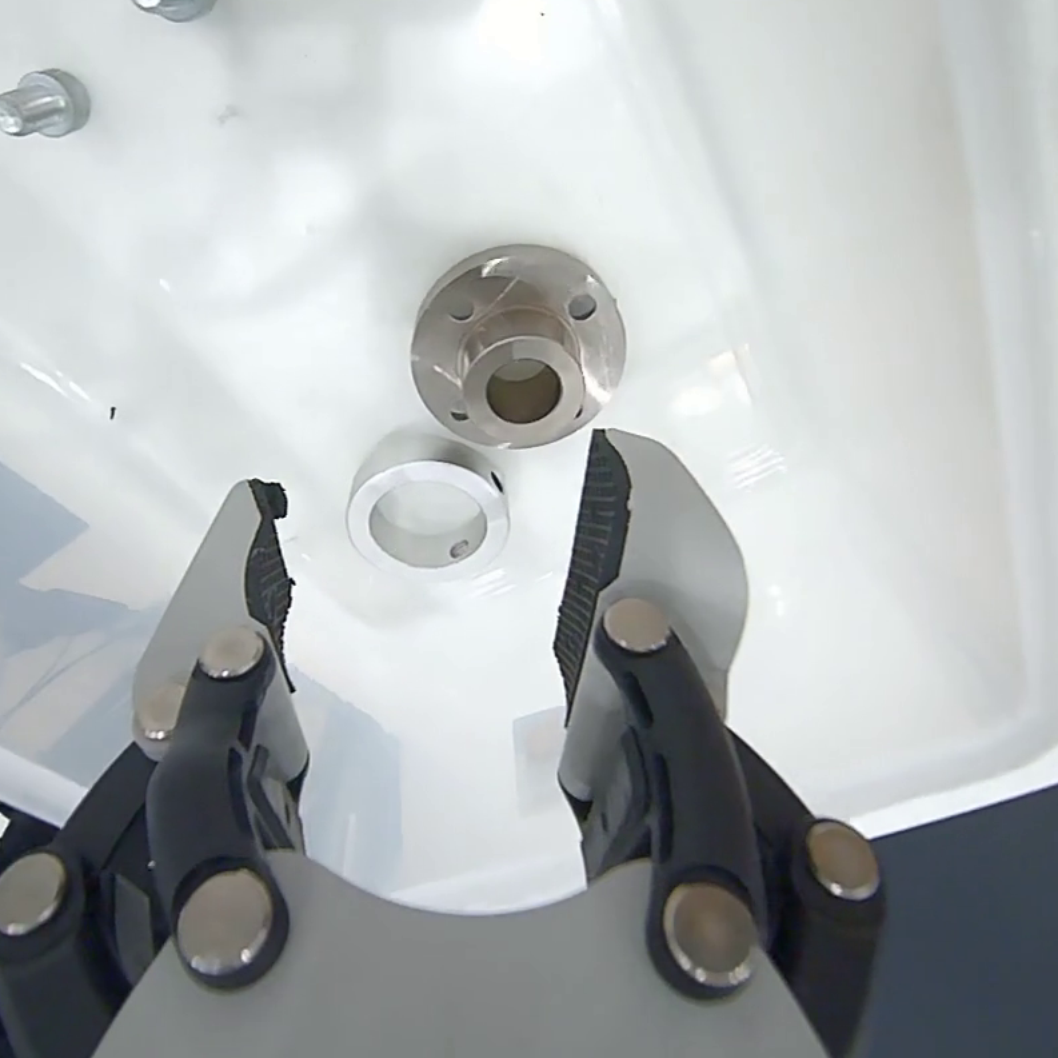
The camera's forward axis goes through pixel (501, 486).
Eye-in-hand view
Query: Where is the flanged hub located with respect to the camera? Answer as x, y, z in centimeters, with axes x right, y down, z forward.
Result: 1.0, -3.2, 15.0
